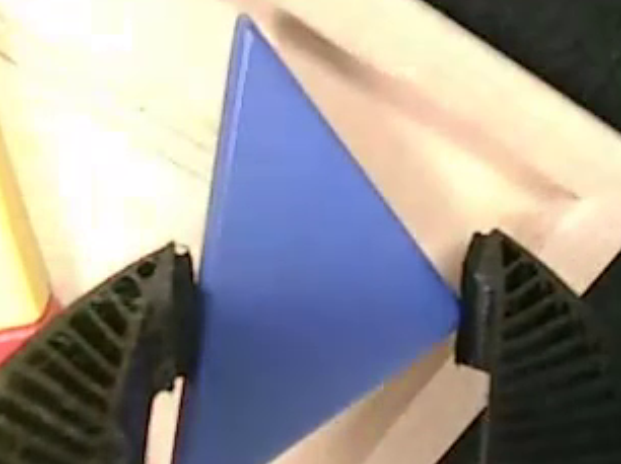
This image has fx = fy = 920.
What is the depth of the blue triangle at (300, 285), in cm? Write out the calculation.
Physical span ≈ 3.4 cm
Opposite edges: (200, 272), (456, 307)
Apparent span = sqrt((456 - 200)^2 + (307 - 272)^2) = 258 px
Distance from the camera = focal length * physical span / apparent span = 920 * 3.4 / 258 = 12.1 cm
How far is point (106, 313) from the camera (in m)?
0.11
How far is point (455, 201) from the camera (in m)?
0.13
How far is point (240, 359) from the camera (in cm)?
12.4
